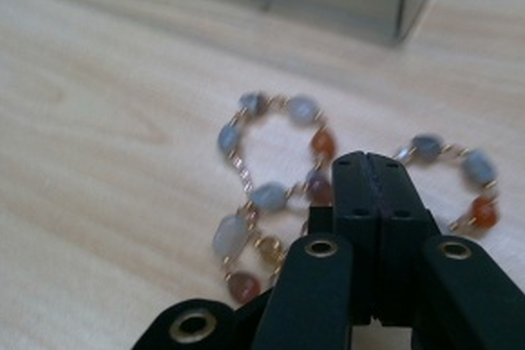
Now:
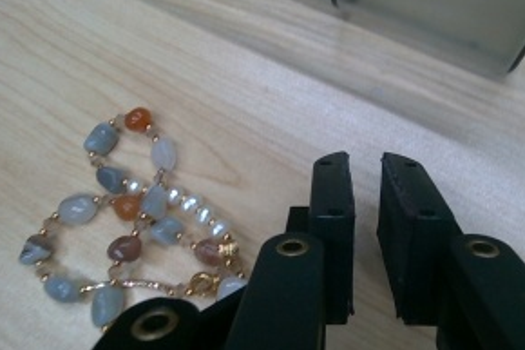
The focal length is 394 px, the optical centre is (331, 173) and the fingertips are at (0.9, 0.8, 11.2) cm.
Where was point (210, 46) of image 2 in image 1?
[146, 37]
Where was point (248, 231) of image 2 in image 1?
[164, 182]
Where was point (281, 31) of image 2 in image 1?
[210, 24]
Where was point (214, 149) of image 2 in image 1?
[143, 113]
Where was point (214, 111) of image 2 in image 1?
[146, 84]
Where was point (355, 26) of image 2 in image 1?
[274, 19]
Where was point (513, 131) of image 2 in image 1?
[408, 84]
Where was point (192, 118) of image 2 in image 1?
[125, 91]
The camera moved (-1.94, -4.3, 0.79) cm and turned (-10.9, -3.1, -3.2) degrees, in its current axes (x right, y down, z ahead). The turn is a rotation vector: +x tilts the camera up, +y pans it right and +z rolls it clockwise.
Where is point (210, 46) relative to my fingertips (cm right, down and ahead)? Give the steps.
Match in image 1: (146, 37)
Lens distortion: small
With the camera's turn undone = (146, 37) rotated by (10.9, 3.1, 3.2) degrees = (166, -60)
Disparity in y = -60 - 46 = -106 px
Pixels from centre = -60 - 173 = -233 px
Depth = (focal length × move down - pixels from centre × move ahead) / disparity = (394 × (-4.3) - (-233) × 0.79) / (-106) = (-1694.2 - (-184.07)) / (-106) = -1510.13 / (-106) = 14.2 cm
Right of the camera = (x - centre x) × depth / focal length = (210 - 331) × 14.2 / 394 = -4.4 cm
Down from the camera = (y - centre y) × depth / focal length = (46 - 173) × 14.2 / 394 = -4.6 cm
Offset = (right, down, depth) - fingertips = (-4.4, -4.6, 14.2) - (0.9, 0.8, 11.2) = (-5.3, -5.4, 3.0) cm
Would the fingertips close on that exact spot? no
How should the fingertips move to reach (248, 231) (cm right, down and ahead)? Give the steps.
Match in image 1: (164, 182)
Lens distortion: small
With the camera's turn undone = (164, 182) rotated by (10.9, 3.1, 3.2) degrees = (188, 98)
Disparity in y = 98 - 231 = -133 px
Pixels from centre = 98 - 173 = -75 px
Depth = (focal length × move down - pixels from centre × move ahead) / disparity = (394 × (-4.3) - (-75) × 0.79) / (-133) = (-1694.2 - (-59.25)) / (-133) = -1634.95 / (-133) = 12.3 cm
Right of the camera = (x - centre x) × depth / focal length = (248 - 331) × 12.3 / 394 = -2.6 cm
Down from the camera = (y - centre y) × depth / focal length = (231 - 173) × 12.3 / 394 = 1.8 cm
Offset = (right, down, depth) - fingertips = (-2.6, 1.8, 12.3) - (0.9, 0.8, 11.2) = (-3.5, 1.0, 1.1) cm
Would the fingertips close on that exact spot? maybe
